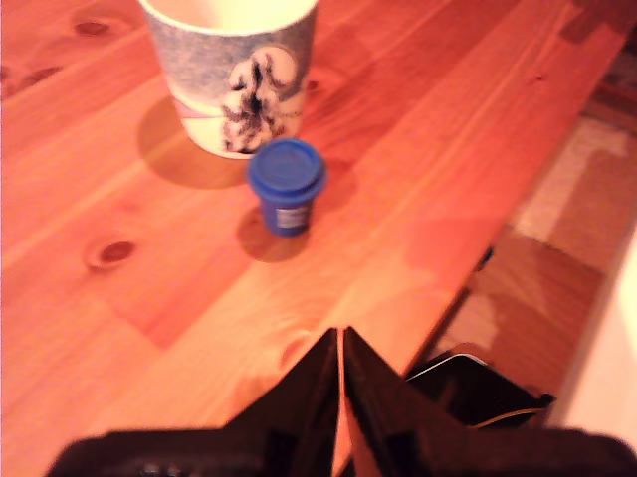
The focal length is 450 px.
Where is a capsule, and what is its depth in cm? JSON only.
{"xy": [287, 197], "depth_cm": 19.7}
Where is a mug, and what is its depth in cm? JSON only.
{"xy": [234, 75], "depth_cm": 20.4}
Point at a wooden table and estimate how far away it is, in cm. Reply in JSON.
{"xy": [120, 329], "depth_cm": 19.7}
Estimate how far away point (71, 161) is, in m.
0.245
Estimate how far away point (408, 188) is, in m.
0.254
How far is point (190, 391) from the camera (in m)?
0.186
